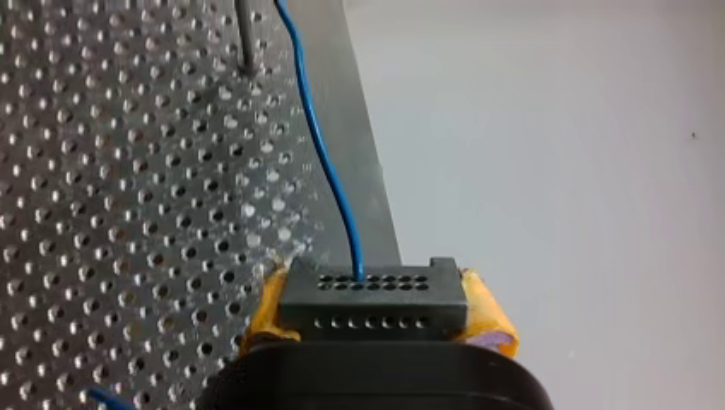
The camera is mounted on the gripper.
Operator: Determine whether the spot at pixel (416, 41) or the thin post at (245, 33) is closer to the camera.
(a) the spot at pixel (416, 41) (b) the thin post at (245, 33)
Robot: b
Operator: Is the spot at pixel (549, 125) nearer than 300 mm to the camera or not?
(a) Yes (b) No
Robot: b
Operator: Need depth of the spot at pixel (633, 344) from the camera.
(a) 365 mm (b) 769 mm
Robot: a
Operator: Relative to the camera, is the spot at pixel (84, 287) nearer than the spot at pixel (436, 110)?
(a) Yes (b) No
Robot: a
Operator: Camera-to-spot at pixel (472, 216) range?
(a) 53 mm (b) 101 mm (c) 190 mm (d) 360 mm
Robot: d
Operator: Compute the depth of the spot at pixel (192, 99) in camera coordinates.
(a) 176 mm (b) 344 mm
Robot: b
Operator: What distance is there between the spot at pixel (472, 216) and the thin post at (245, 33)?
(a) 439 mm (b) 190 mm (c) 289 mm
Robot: b
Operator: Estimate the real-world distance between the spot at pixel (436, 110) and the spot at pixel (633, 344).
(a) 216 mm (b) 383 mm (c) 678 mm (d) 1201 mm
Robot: a
